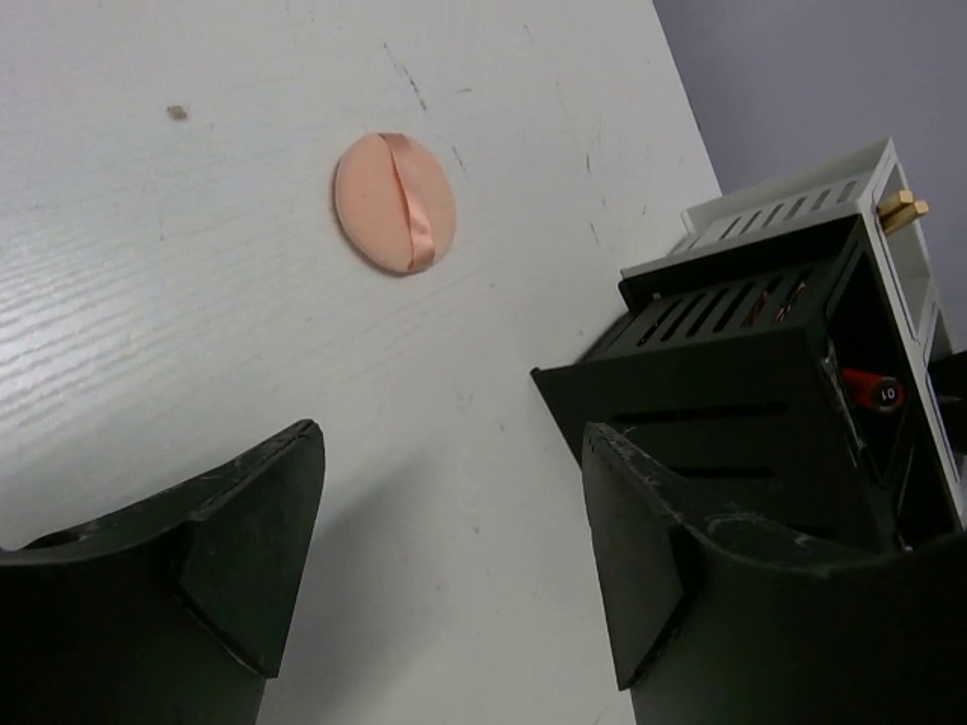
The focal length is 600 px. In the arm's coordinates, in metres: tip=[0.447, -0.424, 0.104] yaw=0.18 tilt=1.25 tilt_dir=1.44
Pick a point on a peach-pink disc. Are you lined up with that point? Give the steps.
Peach-pink disc: pixel (370, 197)
Going straight down, the gripper lands at: (296, 457)
Gap right in the image ~ 0.015 m
Gap up in the image ~ 0.102 m
Image right, in the arm's axes = (cos(yaw), sin(yaw)) = (cos(0.18), sin(0.18)) = (0.984, 0.179)
Image up, in the arm's axes = (-sin(yaw), cos(yaw)) = (-0.179, 0.984)
Move = gap right * image right + gap up * image up = 0.015 * (0.984, 0.179) + 0.102 * (-0.179, 0.984) = (-0.003, 0.103) m
Goal = tip + move = (0.447, -0.424) + (-0.003, 0.103) = (0.444, -0.321) m
Length of the move = sqrt((-0.003)**2 + 0.103**2) = 0.103 m
Lined up (within 0.02 m)? 0.103 >= 0.02, so no
